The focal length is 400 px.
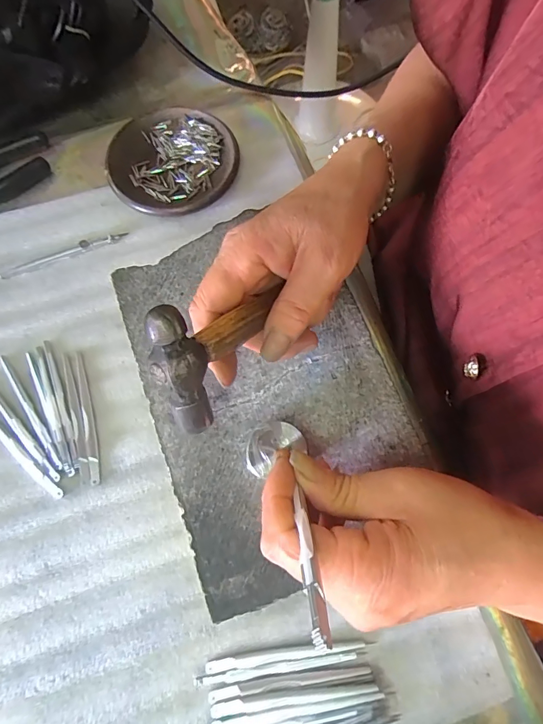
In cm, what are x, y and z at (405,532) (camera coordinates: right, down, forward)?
(5.4, 6.9, 16.1)

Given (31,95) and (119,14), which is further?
(119,14)

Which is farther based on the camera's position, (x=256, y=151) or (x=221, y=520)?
(x=256, y=151)

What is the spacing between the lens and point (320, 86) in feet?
3.123

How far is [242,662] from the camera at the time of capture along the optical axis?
260 millimetres

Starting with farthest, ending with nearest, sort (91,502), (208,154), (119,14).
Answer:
(119,14), (208,154), (91,502)

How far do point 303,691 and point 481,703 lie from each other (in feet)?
0.372

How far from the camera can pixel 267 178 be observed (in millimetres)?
364

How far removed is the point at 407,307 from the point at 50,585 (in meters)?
0.339

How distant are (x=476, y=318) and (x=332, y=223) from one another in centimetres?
9.3

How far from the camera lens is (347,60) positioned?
1.194 m

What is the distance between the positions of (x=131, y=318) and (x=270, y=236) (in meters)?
0.119

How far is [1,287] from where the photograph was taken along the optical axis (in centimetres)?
33.6

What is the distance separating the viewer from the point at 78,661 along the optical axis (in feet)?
0.854

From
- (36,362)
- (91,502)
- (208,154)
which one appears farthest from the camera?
(208,154)

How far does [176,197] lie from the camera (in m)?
0.351

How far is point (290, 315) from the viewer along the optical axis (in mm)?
206

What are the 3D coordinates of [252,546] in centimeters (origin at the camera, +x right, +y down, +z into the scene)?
(-1.1, 10.6, 22.9)

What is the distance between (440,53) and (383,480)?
26.4 centimetres

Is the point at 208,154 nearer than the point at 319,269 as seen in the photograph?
No

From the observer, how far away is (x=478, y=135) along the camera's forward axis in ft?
0.634

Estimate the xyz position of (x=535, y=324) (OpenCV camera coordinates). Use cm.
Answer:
(12.7, -1.8, 19.4)

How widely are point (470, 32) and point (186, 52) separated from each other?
0.843ft
